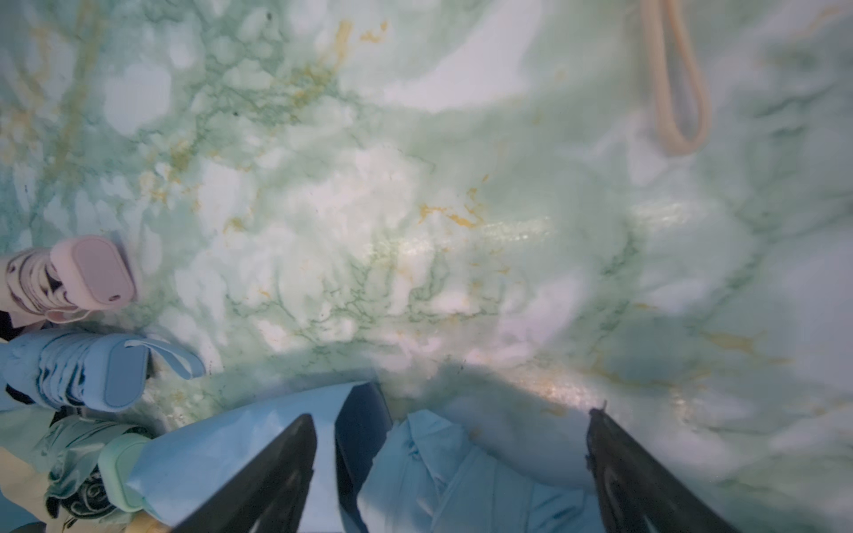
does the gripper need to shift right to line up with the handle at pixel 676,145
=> Yes
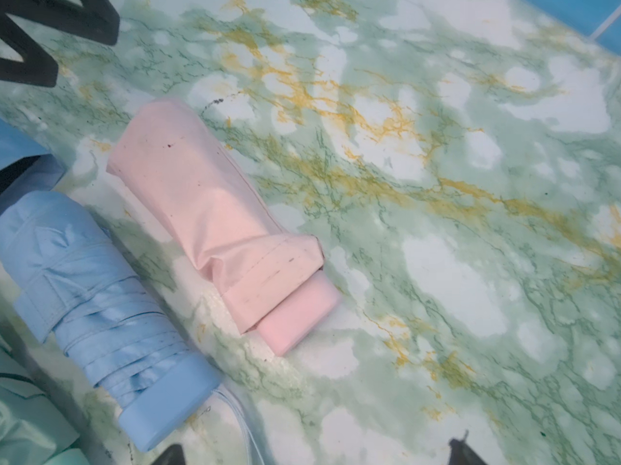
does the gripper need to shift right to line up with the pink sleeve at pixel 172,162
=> No
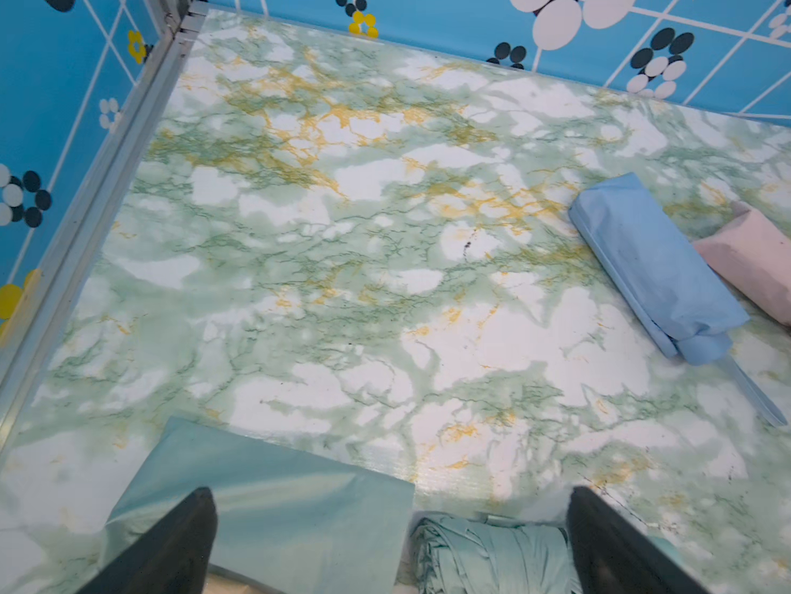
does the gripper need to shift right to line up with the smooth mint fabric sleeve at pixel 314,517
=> No
